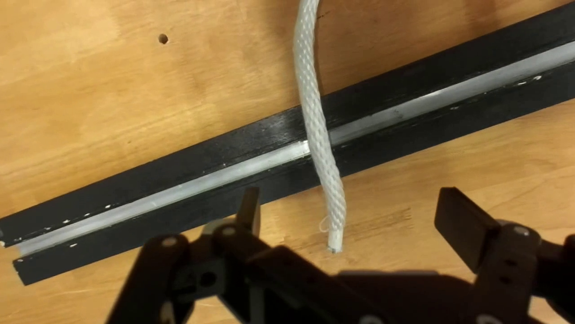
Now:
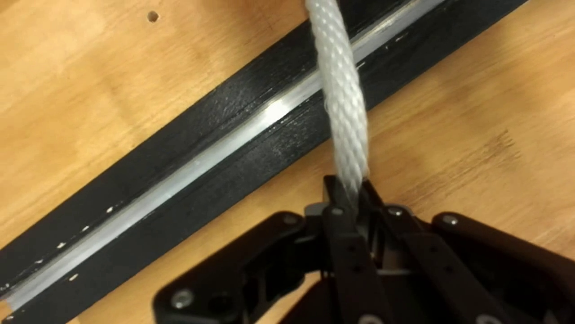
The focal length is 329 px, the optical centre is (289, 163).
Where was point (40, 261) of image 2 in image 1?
[48, 228]
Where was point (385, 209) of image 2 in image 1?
on the gripper
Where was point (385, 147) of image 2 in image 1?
[323, 197]
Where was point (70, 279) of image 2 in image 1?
[70, 245]
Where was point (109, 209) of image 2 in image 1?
[107, 206]
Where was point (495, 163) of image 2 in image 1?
[394, 228]
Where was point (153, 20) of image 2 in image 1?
[163, 42]
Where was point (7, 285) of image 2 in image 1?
[20, 238]
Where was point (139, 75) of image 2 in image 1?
[143, 86]
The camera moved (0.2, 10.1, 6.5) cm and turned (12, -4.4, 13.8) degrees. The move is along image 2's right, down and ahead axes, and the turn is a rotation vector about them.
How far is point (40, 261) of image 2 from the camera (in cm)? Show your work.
Same point in image 1: (48, 228)
Lens distortion: small
Corrected for the turn = (48, 228) rotated by (-12, 4.4, -13.8) degrees = (98, 354)
Shift in y = 354 - 261 = 93 px
Pixels from centre = 354 - 163 = 191 px
Depth = (focal length · move down - pixels from centre · move ahead) / shift = (329 · 10.1 - 191 · 6.5) / 93 = (3322.9 - 1241.5) / 93 = 2081.4 / 93 = 22.4 cm
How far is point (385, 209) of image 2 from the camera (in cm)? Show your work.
Same point in image 1: it moves with the camera, so can't triangulate
Depth ≈ 12.9 cm
